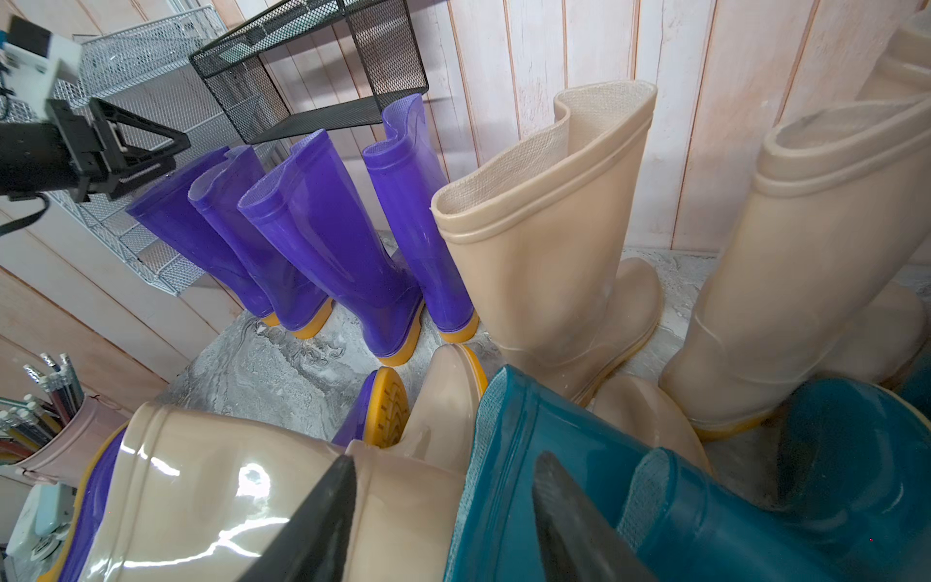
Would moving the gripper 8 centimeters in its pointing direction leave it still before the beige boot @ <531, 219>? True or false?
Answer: True.
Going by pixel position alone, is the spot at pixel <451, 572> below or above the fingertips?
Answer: Below.
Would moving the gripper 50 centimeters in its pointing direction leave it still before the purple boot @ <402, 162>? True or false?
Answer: False.
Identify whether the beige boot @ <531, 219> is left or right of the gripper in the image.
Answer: right
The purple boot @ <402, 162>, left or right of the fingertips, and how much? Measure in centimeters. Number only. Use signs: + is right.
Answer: -4.1
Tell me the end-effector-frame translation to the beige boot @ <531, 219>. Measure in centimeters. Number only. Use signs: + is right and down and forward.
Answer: (4.5, -3.9, 11.5)
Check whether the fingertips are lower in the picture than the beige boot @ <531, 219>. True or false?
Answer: True.
